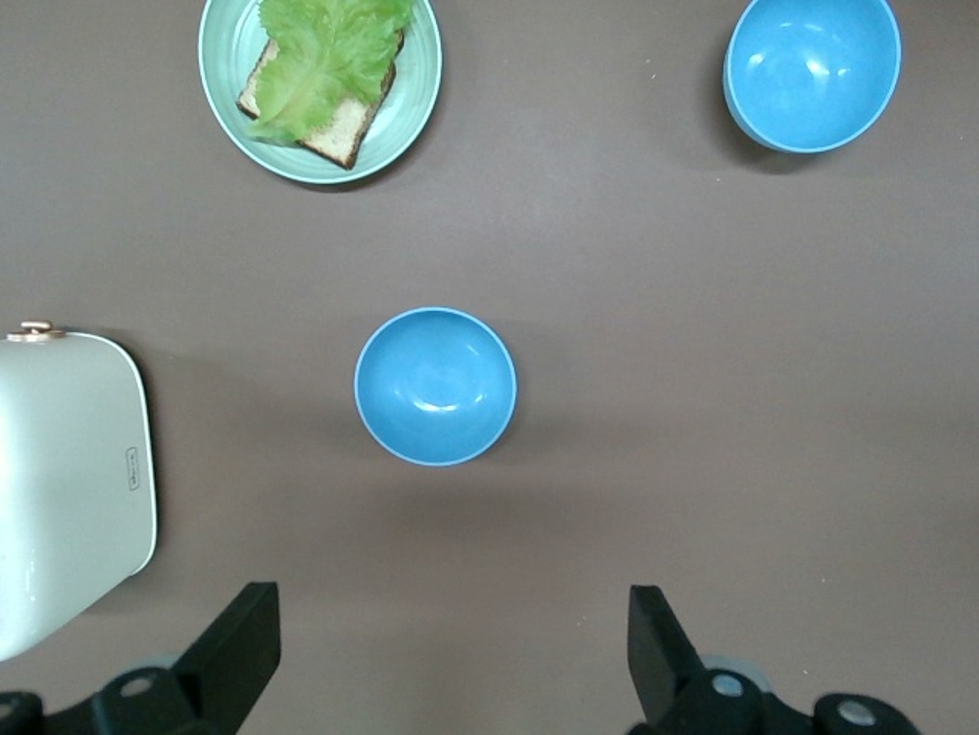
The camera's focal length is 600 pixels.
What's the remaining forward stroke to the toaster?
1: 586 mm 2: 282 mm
2
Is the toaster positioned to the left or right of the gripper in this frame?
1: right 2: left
2
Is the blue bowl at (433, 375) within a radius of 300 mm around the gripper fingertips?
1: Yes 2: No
2
